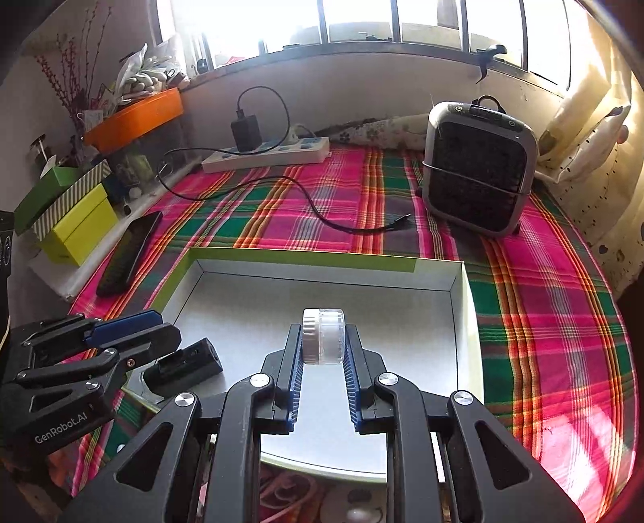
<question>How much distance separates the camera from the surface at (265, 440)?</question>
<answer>0.127m</answer>
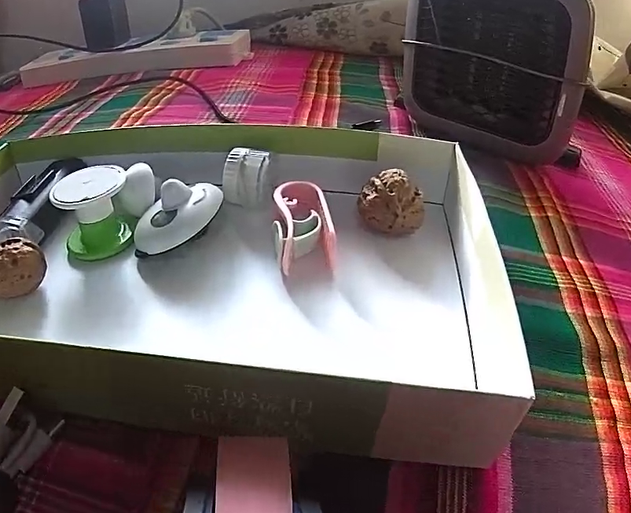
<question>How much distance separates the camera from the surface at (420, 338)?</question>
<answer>0.165m</answer>
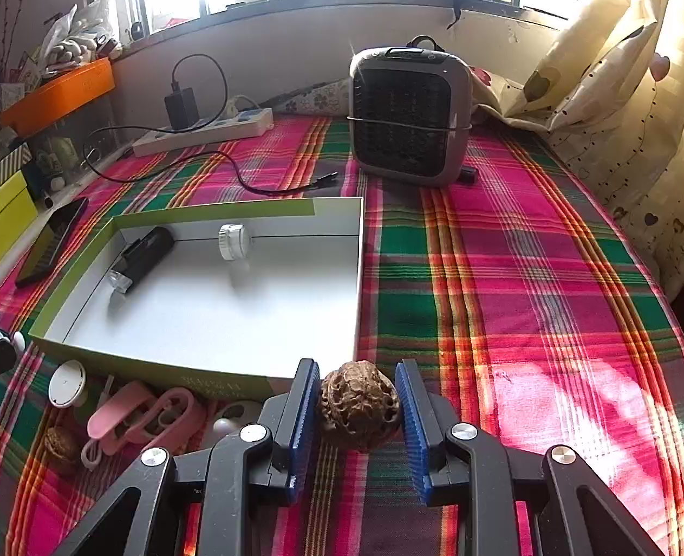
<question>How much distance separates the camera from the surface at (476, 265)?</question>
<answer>0.231m</answer>
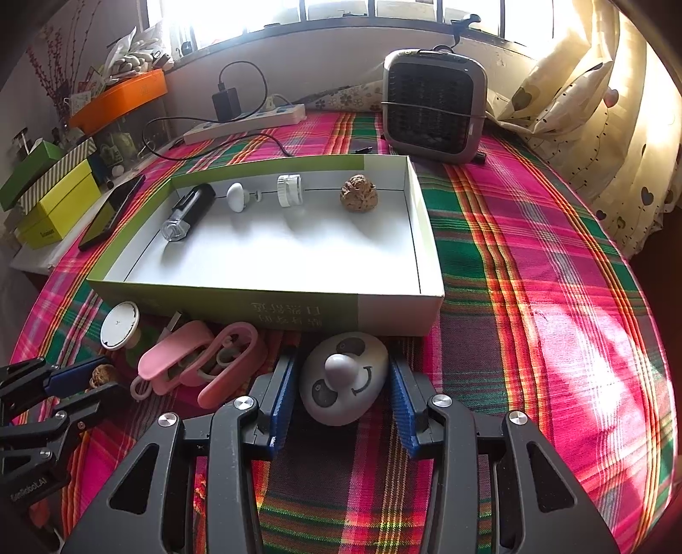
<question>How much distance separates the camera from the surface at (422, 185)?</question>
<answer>0.229m</answer>
